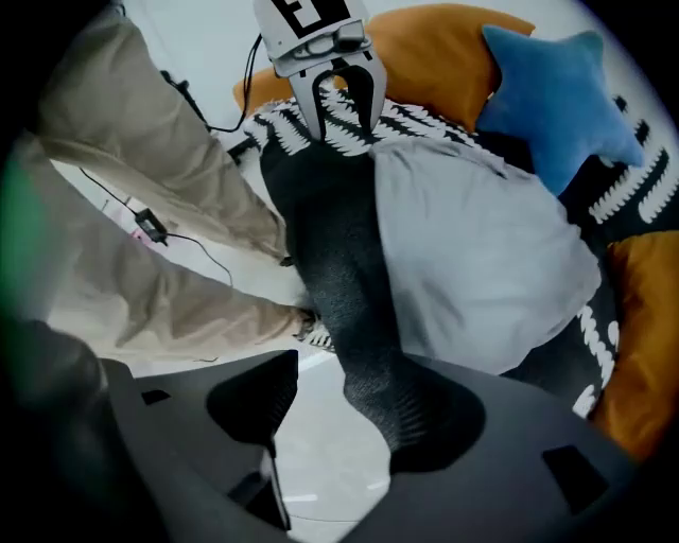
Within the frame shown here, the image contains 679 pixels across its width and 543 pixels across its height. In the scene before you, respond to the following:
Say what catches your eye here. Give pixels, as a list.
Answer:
- shorts (479, 243)

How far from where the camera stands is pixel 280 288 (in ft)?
2.12

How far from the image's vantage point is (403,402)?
0.07 meters

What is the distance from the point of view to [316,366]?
22.27 inches

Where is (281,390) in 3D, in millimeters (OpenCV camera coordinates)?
(-32, 65, 73)

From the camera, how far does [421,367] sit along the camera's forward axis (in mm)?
62

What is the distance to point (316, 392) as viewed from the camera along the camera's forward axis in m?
0.54

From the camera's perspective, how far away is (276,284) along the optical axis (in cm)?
65.4

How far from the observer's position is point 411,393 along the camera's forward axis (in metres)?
0.06

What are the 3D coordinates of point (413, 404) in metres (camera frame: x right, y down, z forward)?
(0.036, 0.066, 0.062)

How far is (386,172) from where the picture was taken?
0.18 metres
